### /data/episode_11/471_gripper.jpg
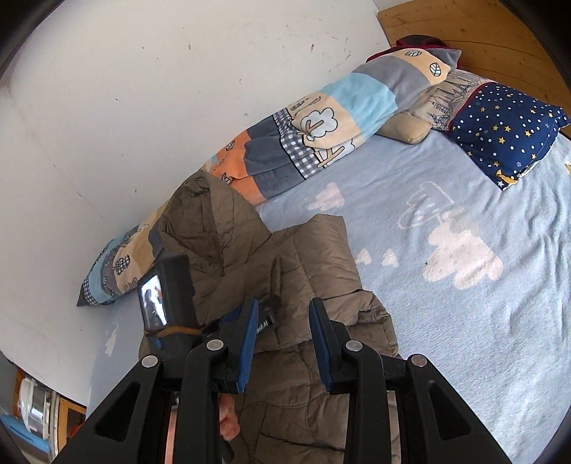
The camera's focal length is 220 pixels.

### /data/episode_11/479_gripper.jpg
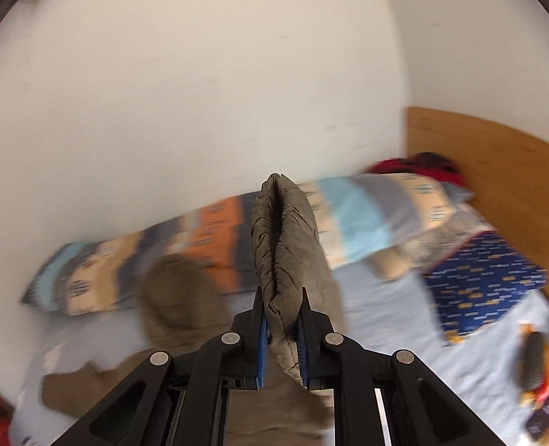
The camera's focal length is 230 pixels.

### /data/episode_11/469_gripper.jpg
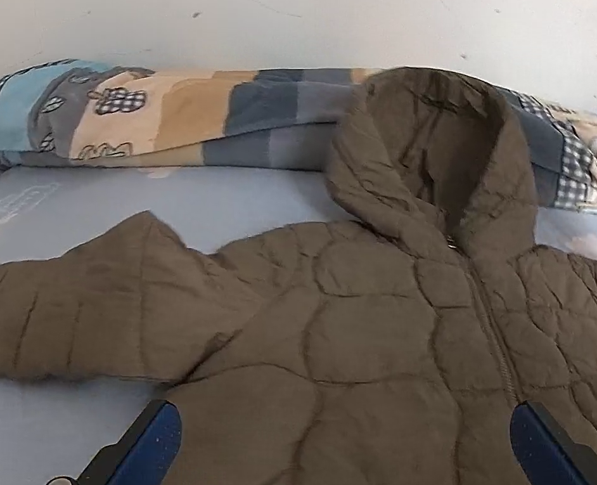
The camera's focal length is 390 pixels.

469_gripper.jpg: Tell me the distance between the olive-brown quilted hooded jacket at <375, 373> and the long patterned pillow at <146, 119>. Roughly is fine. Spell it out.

Five hundred fifty-two millimetres

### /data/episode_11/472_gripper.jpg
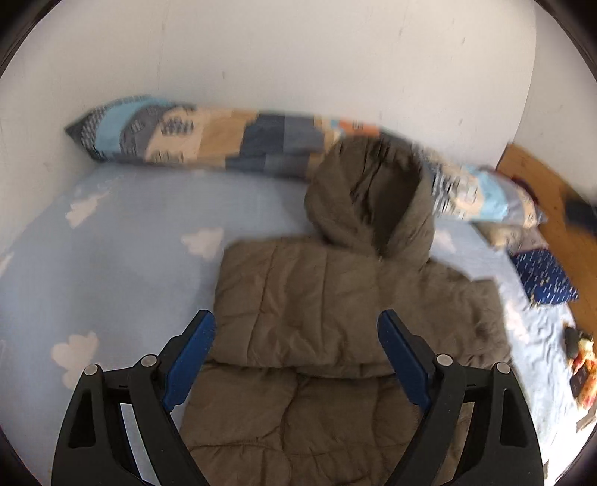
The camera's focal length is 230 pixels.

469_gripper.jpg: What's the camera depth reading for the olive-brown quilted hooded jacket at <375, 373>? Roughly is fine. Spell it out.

Two hundred fifty-two millimetres

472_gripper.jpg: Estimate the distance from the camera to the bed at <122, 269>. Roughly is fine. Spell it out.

Two hundred ninety-seven millimetres

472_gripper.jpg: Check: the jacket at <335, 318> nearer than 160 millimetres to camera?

No

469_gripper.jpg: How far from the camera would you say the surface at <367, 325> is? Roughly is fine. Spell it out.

Two hundred ninety-four millimetres

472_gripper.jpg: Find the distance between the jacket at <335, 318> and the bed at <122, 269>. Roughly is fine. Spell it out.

Three hundred thirty-four millimetres

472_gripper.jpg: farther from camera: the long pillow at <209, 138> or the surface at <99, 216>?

The long pillow at <209, 138>

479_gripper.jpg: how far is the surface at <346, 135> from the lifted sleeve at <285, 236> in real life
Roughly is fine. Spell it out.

Nine hundred ninety-three millimetres

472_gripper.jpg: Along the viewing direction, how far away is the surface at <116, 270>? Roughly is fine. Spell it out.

Two hundred ninety-three millimetres

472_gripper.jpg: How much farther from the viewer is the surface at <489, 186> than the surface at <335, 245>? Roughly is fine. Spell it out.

One hundred forty-four millimetres

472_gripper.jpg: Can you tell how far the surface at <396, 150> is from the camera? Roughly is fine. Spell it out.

Four hundred forty-five millimetres

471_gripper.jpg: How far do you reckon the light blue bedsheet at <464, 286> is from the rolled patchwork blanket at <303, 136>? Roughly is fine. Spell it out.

Four hundred seventy-five millimetres

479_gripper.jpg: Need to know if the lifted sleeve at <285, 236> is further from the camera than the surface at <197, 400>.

Yes

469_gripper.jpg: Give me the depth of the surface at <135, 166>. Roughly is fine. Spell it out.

Six hundred forty-one millimetres

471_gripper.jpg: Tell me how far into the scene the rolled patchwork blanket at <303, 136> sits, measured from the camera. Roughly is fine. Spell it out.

Five hundred two millimetres

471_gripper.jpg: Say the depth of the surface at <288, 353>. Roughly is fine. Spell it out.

Two hundred fifty-three millimetres

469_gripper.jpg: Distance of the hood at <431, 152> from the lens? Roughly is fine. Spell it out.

Five hundred nine millimetres

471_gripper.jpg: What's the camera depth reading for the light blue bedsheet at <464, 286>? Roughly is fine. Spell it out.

Two hundred seven millimetres

